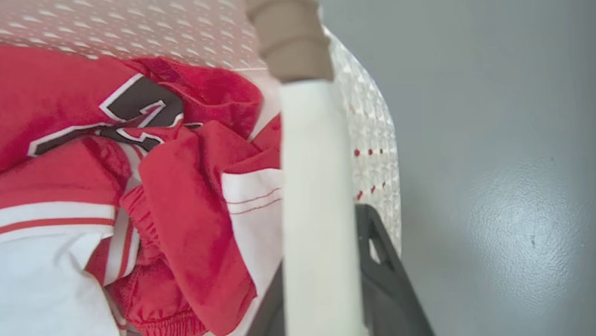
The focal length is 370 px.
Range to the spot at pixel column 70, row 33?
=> roughly 17.3 cm
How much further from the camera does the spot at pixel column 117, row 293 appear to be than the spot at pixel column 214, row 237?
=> roughly 3.2 cm
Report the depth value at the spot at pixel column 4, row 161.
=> roughly 17.7 cm
